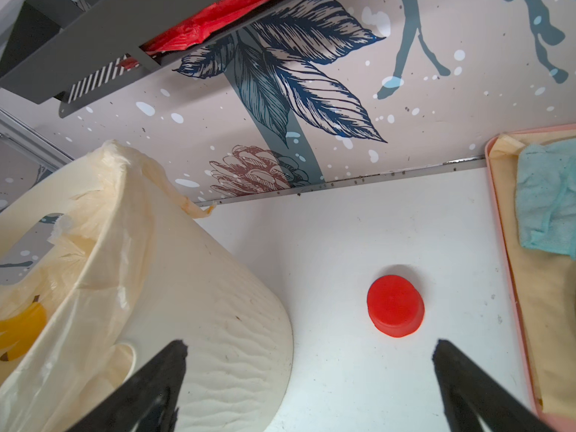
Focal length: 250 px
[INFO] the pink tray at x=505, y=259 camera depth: 0.312 m
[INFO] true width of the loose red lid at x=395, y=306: 0.069 m
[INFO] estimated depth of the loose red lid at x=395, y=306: 0.319 m
